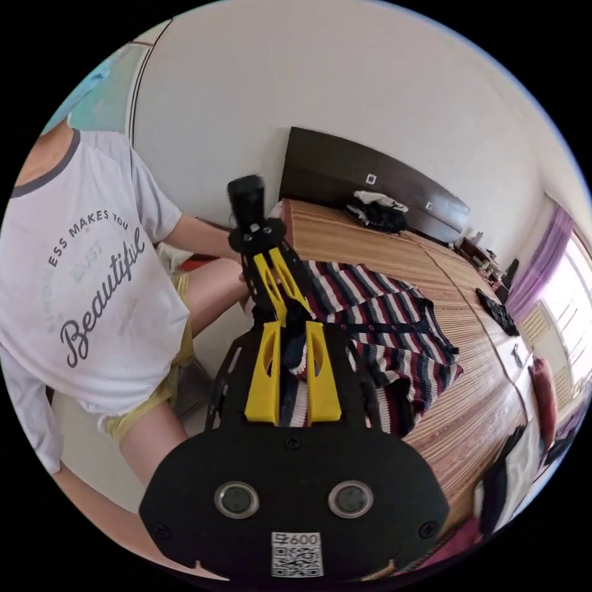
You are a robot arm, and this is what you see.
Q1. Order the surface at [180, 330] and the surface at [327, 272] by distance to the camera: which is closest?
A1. The surface at [180, 330].

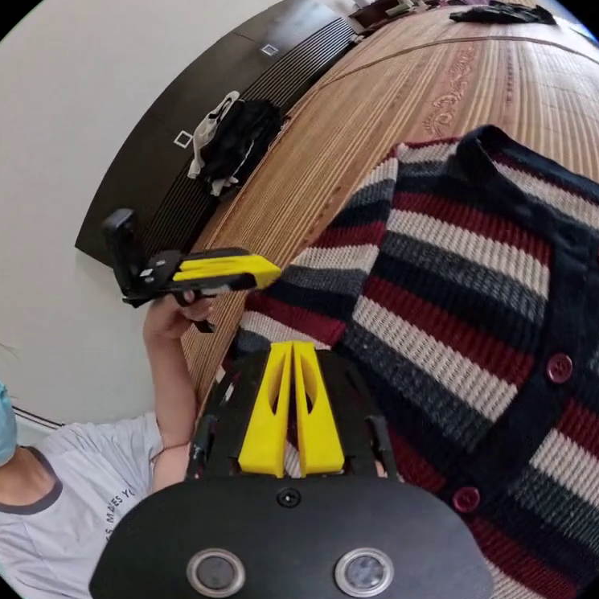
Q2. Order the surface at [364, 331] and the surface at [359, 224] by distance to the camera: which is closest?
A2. The surface at [364, 331].

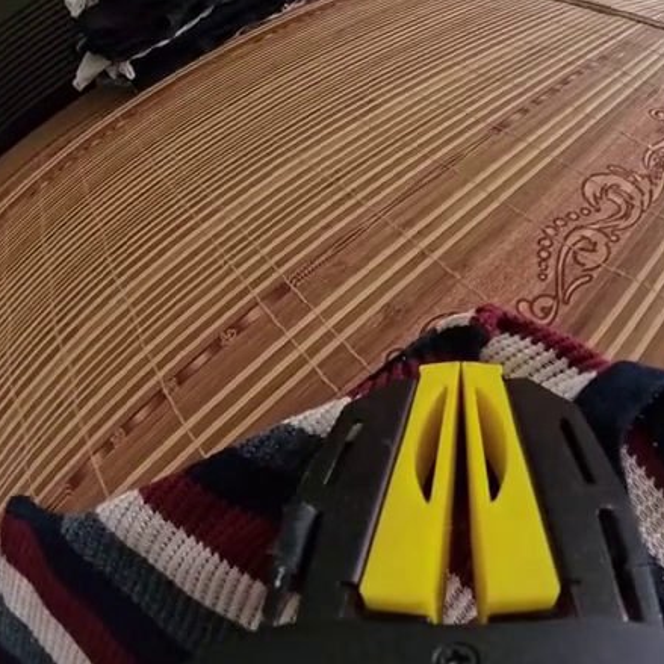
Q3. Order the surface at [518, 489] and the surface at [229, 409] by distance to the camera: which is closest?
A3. The surface at [518, 489].

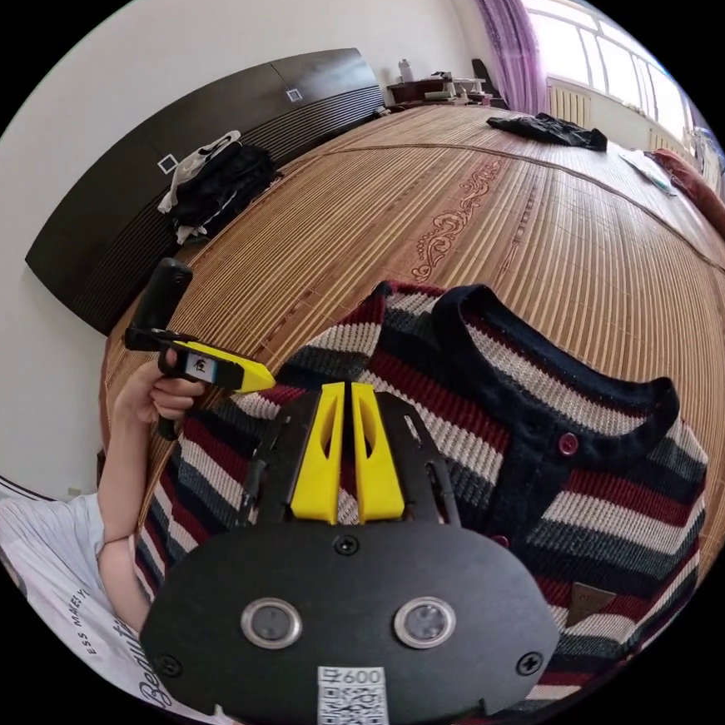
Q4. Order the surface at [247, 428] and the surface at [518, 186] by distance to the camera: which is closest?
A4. The surface at [247, 428].

